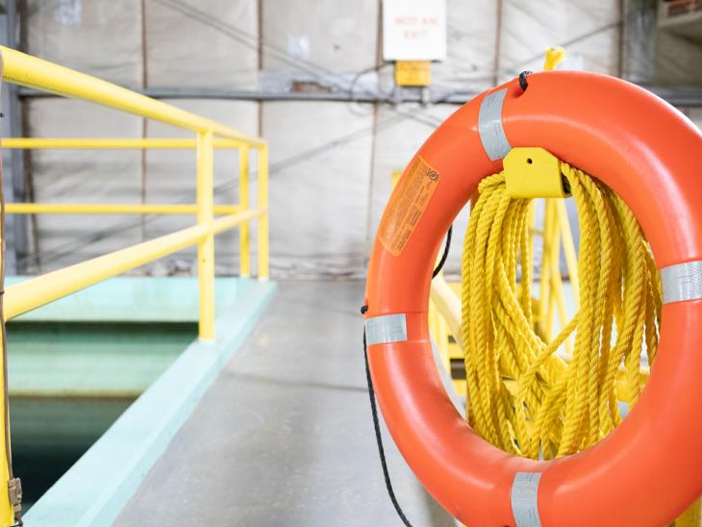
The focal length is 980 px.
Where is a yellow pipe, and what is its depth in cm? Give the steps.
Position in the image: (109, 266)
Edge pixels: (5, 305), (257, 211)
Size in the image = sqrt((257 - 5)^2 + (305 - 211)^2) = 269 px
Physical size ≈ 79.6 cm
Depth = focal length * physical size / size in the image = 980 * 79.6 / 269 = 290.0 cm
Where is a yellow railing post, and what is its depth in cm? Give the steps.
Position in the image: (206, 221)
Edge pixels: (204, 131), (206, 338)
Size in the image = sqrt((206 - 204)^2 + (338 - 131)^2) = 207 px
Physical size ≈ 97.6 cm
Depth = focal length * physical size / size in the image = 980 * 97.6 / 207 = 462.1 cm
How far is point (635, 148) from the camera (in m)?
2.17
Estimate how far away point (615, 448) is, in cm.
216.8
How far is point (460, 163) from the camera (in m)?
2.47
